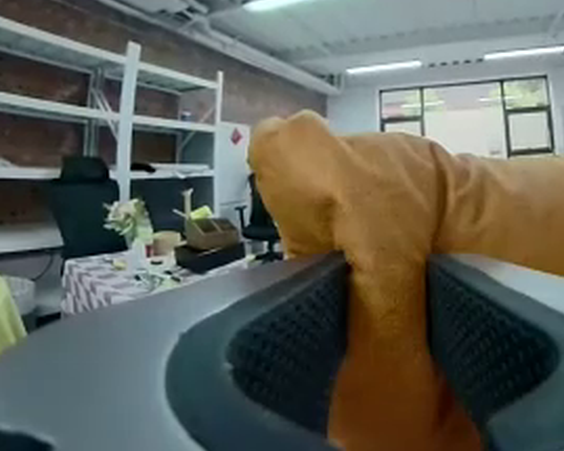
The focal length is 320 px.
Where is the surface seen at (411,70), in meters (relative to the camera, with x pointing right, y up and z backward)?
(1.985, 2.373, -4.285)

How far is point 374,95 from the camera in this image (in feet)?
15.421

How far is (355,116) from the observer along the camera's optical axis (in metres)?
4.965

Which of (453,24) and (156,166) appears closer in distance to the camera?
(156,166)

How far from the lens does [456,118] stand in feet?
13.660

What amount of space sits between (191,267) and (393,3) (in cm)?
332.3

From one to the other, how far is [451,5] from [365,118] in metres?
2.418

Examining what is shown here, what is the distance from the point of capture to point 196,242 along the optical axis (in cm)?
155.4

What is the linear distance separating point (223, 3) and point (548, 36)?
4.310 meters

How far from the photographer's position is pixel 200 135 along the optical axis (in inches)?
129.17

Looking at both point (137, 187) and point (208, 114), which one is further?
point (208, 114)

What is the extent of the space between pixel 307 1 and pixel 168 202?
2527 mm

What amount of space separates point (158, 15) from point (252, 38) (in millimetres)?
1693

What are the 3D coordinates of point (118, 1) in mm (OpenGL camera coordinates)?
(-1648, 1837, -2437)

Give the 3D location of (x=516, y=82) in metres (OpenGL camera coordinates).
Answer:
(3.465, 1.934, -3.538)

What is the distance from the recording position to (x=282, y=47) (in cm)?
453.5

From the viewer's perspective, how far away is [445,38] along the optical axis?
3.373 metres

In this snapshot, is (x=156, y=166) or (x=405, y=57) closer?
(x=156, y=166)

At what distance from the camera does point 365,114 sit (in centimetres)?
486.5

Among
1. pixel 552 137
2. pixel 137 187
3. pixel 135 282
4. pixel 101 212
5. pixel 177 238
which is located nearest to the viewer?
pixel 135 282

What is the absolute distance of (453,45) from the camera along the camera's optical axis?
3398mm

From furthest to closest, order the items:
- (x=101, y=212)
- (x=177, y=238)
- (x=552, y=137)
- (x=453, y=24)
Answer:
(x=552, y=137) → (x=453, y=24) → (x=101, y=212) → (x=177, y=238)

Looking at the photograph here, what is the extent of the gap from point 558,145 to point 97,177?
560.2 centimetres
